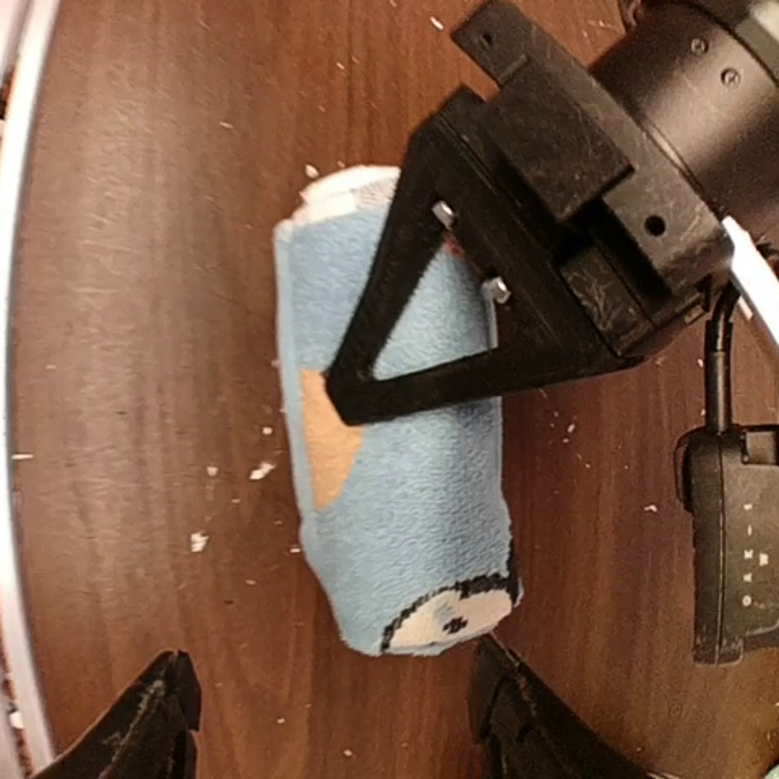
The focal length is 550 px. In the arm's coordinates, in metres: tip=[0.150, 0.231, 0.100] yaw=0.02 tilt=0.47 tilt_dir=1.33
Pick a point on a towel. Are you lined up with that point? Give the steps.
Towel: pixel (408, 550)
Going straight down, the gripper lands at: (301, 558)
Offset right in the picture ≈ 0.024 m
Offset up in the picture ≈ 0.014 m
Picture right, in the arm's axes = (cos(yaw), sin(yaw)) = (cos(0.02), sin(0.02)) = (1.000, 0.020)
Picture up, in the arm's axes = (-sin(yaw), cos(yaw)) = (-0.020, 1.000)
Move = offset right × picture right + offset up × picture up = 0.024 × (1.000, 0.020) + 0.014 × (-0.020, 1.000) = (0.024, 0.014) m
New position = tip + move = (0.150, 0.231) + (0.024, 0.014) = (0.174, 0.245) m
Distance to move = √(0.024² + 0.014²) = 0.028 m
Lined up (within 0.02 m)? 0.028 ≥ 0.02, so no
